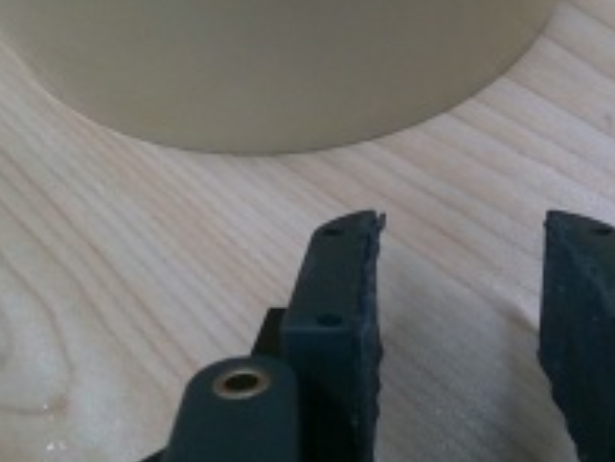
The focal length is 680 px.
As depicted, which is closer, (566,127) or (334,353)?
(334,353)

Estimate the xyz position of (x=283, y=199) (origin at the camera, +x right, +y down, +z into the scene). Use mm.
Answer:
(-4, -6, 128)

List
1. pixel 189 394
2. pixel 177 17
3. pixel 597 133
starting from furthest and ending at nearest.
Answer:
pixel 597 133 → pixel 177 17 → pixel 189 394

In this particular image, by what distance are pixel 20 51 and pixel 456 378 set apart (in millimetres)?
105

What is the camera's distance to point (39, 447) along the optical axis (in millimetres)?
109

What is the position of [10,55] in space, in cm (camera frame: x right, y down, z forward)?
(-6.3, -3.8, 15.6)

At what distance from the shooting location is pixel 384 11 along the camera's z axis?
0.107 meters

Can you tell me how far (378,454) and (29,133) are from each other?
93 millimetres

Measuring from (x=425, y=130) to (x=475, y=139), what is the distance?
1.0 cm

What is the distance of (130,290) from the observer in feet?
0.399

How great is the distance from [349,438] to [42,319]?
0.070 meters

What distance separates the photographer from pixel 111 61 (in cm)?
11.9

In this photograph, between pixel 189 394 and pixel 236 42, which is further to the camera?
pixel 236 42

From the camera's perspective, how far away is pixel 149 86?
0.398ft

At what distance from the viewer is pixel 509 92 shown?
135mm

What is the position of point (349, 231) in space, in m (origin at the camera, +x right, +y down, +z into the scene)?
(0.006, 0.000, 0.090)

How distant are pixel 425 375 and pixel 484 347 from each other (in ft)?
0.036

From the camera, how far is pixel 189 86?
11.9cm

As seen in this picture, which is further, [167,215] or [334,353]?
[167,215]

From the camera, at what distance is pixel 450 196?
12.4 centimetres

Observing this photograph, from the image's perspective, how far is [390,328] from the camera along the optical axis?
11.2 centimetres

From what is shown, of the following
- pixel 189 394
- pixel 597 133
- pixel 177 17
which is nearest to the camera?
pixel 189 394

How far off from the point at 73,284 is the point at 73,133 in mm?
35
